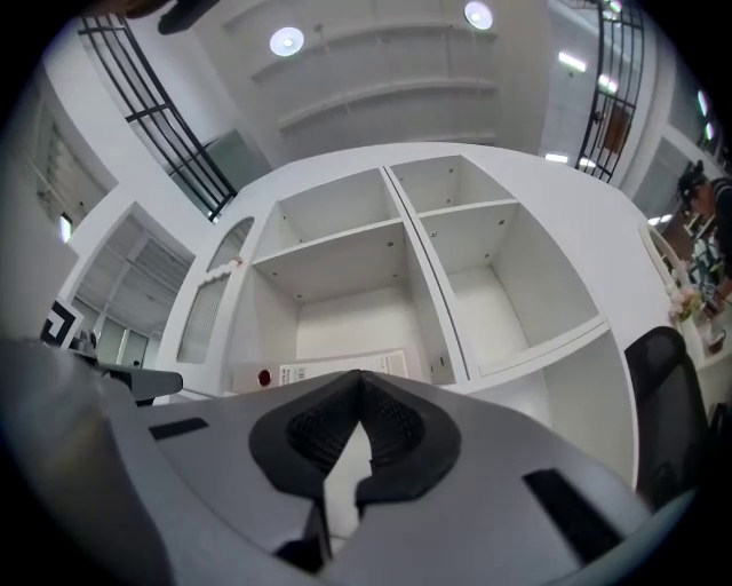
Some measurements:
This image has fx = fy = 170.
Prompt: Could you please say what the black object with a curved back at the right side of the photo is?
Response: A chair

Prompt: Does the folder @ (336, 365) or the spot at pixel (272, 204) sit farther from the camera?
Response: spot at pixel (272, 204)

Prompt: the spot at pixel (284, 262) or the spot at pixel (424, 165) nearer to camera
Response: spot at pixel (284, 262)

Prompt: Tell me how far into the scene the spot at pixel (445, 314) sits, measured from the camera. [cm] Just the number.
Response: 23.3

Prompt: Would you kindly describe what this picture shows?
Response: A fisheye view from above a gripper with black fingertips shows a white cabinet with open compartments in a bright indoor space, with a black chair to the right.

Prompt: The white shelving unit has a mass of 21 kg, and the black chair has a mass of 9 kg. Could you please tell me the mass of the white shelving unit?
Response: The white shelving unit has a mass of 21 kg.

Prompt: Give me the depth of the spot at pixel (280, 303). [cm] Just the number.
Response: 50.3

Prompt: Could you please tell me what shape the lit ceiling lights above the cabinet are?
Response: Round

